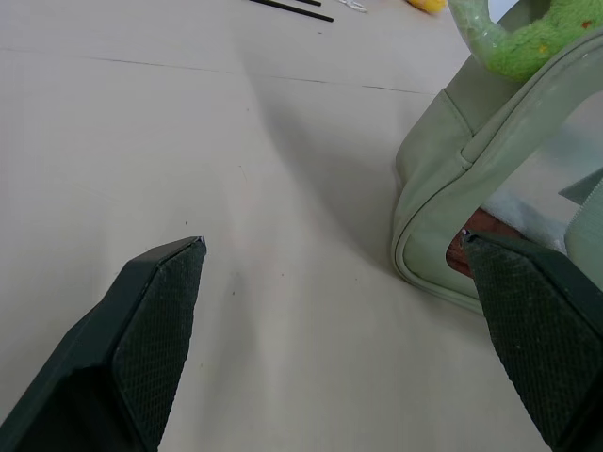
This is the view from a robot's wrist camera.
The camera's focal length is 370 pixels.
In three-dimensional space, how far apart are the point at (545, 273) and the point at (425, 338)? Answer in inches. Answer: 5.5 inches.
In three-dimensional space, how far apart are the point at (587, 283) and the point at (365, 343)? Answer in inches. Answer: 4.9 inches.
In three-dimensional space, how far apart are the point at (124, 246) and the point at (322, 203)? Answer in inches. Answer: 4.7 inches.
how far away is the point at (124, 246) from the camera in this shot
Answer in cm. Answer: 16.2 centimeters.
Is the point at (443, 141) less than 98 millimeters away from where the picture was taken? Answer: No.
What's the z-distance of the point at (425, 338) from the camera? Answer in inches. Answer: 7.8 inches.
